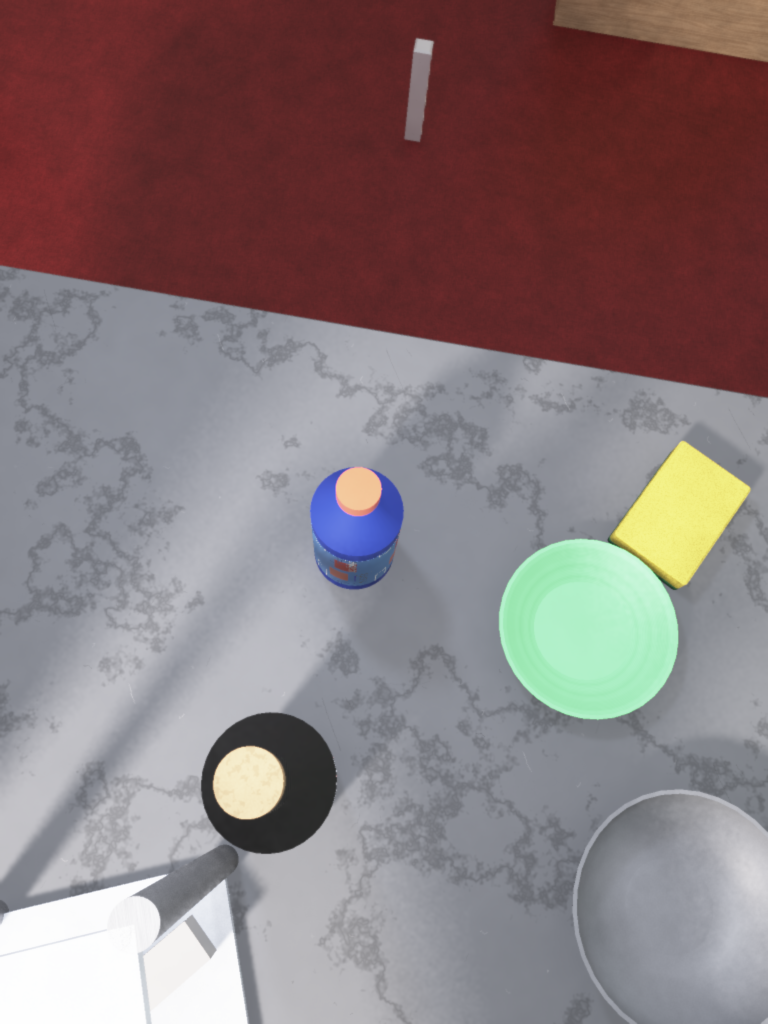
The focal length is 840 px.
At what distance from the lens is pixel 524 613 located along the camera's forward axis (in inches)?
27.19

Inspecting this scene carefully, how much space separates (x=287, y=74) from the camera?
1.967 m

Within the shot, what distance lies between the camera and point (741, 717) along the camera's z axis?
0.684 metres

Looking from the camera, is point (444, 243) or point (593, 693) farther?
point (444, 243)

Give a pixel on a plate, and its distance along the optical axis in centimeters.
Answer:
(588, 629), 69.5 centimeters

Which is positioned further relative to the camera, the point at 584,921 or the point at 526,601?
the point at 526,601

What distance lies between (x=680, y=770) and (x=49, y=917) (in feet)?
1.598

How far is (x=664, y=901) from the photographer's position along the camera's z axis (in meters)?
0.635

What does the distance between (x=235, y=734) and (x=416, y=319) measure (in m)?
1.435

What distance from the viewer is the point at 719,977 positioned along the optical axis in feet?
2.021

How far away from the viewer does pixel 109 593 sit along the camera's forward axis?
68.8 centimetres

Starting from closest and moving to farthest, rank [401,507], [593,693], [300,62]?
[401,507]
[593,693]
[300,62]

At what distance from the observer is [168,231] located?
71.76 inches

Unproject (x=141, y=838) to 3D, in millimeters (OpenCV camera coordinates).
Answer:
(-182, 245, 633)

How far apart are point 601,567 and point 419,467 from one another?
0.176 metres

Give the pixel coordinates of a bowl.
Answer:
(676, 911)

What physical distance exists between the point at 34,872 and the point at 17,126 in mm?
1783

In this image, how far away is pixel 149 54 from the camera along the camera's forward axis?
1964 mm

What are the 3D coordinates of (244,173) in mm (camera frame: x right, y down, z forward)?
(-311, -754, 1878)
